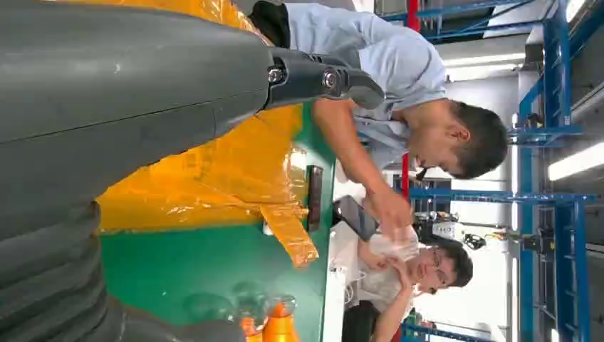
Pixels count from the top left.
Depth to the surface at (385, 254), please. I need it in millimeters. Its depth is about 1328 millimeters.
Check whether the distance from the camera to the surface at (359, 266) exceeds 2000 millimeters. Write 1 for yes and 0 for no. 0
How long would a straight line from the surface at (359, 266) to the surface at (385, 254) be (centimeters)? Straight line: 12.5 centimeters.
